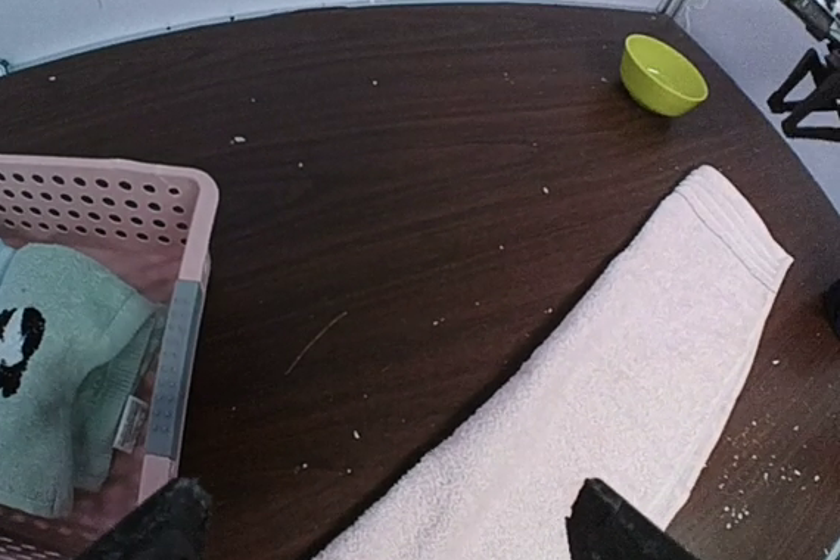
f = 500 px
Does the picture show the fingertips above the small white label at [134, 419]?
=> No.
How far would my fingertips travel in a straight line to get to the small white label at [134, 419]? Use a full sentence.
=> Measured at the fingertips, my distance to the small white label at [134, 419] is 7.7 in.
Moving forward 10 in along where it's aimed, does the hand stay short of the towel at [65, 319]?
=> no
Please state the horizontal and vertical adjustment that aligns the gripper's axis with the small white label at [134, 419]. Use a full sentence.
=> Aligning the claw with the small white label at [134, 419] in the gripper's own frame takes 5.2 in to the left and 3.5 in down.
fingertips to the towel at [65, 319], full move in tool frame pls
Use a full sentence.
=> Measured from the fingertips in gripper coordinates, the towel at [65, 319] lies 6.0 in to the left, 1.0 in down and 4.3 in forward.
